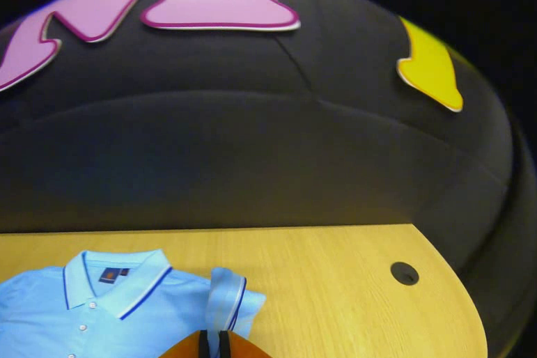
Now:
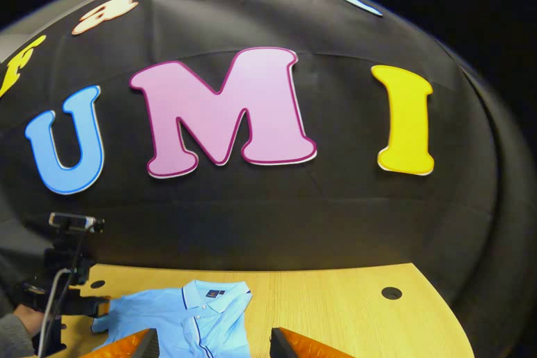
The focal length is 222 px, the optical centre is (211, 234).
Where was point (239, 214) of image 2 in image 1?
[136, 126]
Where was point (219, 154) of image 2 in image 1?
[96, 26]
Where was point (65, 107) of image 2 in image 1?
out of view
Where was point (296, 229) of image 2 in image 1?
[251, 156]
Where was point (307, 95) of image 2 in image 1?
out of view
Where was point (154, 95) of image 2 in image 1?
out of view
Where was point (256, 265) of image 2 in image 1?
[180, 221]
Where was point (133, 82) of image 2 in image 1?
out of view
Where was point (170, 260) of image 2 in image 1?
[52, 221]
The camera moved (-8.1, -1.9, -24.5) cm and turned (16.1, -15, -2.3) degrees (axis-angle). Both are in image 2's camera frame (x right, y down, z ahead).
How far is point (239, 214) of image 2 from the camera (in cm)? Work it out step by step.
Match in image 1: (136, 126)
Lens distortion: too large to triangulate
Depth ≈ 50.0 cm
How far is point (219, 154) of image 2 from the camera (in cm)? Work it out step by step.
Match in image 1: (96, 26)
Lens distortion: too large to triangulate
Depth ≈ 42.5 cm
